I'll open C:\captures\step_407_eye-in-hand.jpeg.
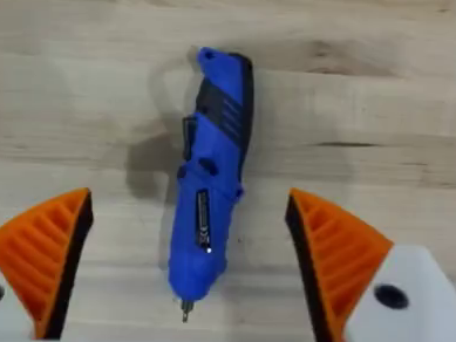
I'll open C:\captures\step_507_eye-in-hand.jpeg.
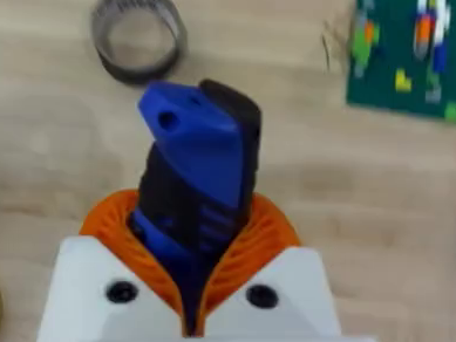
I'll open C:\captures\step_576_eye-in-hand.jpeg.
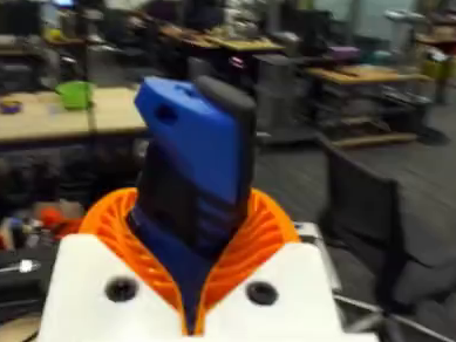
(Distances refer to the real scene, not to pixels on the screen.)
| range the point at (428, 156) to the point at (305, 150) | 46 inches |
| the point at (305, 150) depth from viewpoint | 180 inches |
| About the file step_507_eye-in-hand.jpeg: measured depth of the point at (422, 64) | 19 inches |
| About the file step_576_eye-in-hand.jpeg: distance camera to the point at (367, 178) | 63 inches |
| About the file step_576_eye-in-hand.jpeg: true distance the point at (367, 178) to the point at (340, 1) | 213 inches |
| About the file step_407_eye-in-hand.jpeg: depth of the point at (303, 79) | 15 inches |
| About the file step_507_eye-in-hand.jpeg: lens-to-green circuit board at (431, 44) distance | 19 inches |
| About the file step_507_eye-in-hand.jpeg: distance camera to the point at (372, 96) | 19 inches |
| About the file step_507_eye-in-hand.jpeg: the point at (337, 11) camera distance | 19 inches |
